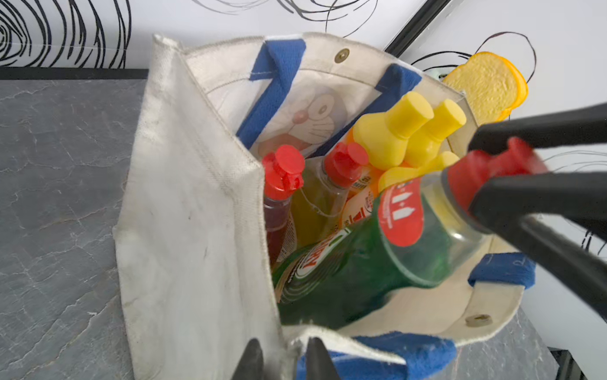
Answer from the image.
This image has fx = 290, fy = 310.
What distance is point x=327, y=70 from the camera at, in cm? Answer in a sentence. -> Point x=327, y=70 lies at roughly 24.5 centimeters from the camera.
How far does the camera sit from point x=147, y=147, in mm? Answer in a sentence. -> The depth of point x=147, y=147 is 170 millimeters.
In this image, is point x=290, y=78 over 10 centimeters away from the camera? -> Yes.
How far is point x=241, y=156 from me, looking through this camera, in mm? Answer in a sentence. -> The range from the camera to point x=241, y=156 is 120 millimeters.
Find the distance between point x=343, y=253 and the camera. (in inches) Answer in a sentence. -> Seen from the camera, point x=343, y=253 lies at a depth of 6.6 inches.
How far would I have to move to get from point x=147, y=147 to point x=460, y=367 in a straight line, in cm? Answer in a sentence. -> Measured in 3D, the distance from point x=147, y=147 to point x=460, y=367 is 53.2 centimeters.
